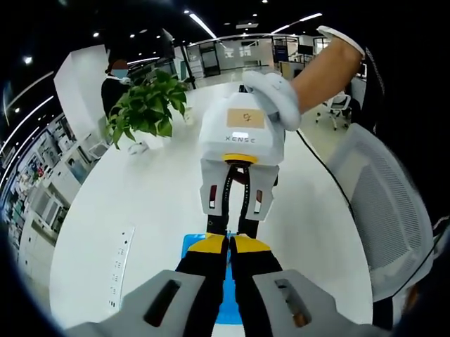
Prompt: How far are the potted plant near (143, 110) and the tan sticker near (240, 117) from each other in cm?
Response: about 48.7 centimeters

Prompt: Figure out the length of the tan sticker. (in cm)
Response: about 2.5 centimeters

